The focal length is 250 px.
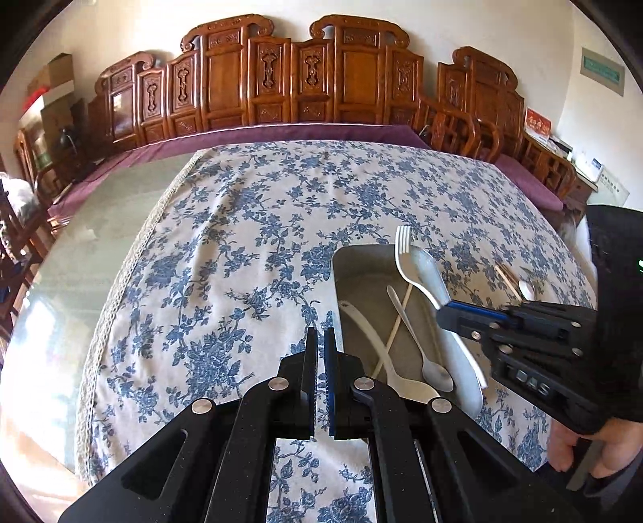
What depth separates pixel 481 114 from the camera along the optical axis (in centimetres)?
103.1

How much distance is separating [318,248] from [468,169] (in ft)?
1.891

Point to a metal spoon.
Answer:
(437, 377)

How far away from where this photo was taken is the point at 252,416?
0.207ft

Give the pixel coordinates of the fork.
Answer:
(406, 258)

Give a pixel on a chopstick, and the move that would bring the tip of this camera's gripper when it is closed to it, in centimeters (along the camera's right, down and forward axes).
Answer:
(396, 322), offset (8.7, 2.1, 14.1)

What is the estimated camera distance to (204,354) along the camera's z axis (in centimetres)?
24.2

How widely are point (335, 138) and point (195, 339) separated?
966mm

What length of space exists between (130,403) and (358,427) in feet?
0.912

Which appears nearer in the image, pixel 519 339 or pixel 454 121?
pixel 519 339

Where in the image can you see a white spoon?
(380, 348)

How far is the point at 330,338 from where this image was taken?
113 millimetres

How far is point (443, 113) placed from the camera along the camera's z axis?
2.707ft

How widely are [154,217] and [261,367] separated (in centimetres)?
36.9

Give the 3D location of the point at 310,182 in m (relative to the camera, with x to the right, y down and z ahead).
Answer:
(-0.021, -0.180, 0.466)

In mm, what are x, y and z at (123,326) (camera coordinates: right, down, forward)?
(-265, 70, 249)

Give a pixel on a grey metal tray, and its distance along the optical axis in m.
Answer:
[362, 258], 0.291 m

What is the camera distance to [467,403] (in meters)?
0.186

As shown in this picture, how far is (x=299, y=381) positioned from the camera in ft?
0.281

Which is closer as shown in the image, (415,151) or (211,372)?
(211,372)

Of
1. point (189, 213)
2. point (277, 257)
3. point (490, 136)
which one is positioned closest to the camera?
point (277, 257)

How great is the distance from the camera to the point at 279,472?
0.170 meters
